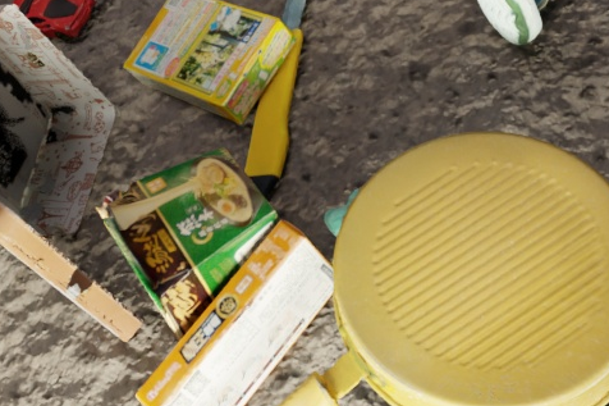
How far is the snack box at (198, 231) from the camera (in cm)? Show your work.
Opposite edges: (106, 195), (192, 319)
True span ≈ 10.7 cm
Span in the image = √((192 − 106)² + (319 − 195)²) = 151 px
Focal length ≈ 1170 px
Depth = focal length × true span ÷ span in the image = 1170 × 10.7 ÷ 151 = 82.9 cm
